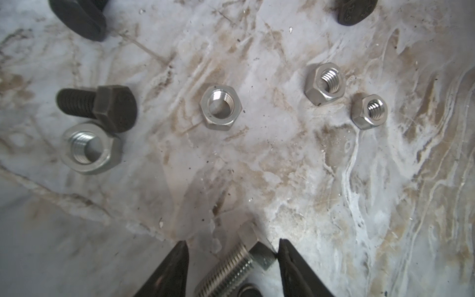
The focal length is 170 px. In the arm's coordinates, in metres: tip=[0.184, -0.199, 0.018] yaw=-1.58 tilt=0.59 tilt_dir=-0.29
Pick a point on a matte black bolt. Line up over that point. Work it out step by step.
Matte black bolt: pixel (103, 108)
Spot straight below the gripper: (234, 248)
Error right in the picture ~ -0.066 m
Error up in the picture ~ 0.069 m
Picture right, in the arm's axes = (cos(yaw), sin(yaw)) = (cos(-1.58), sin(-1.58)) = (-0.009, -1.000)
Picture up, in the arm's axes = (-sin(yaw), cos(yaw)) = (1.000, -0.009)
Move = error right * picture right + error up * picture up = -0.066 * (-0.009, -1.000) + 0.069 * (1.000, -0.009) = (0.070, 0.065) m
Target = tip + move = (0.184, -0.199) + (0.070, 0.065) = (0.254, -0.134) m
Distance to move = sqrt(0.070**2 + 0.065**2) = 0.096 m
Lined up already (within 0.02 m)? 0.096 >= 0.02, so no
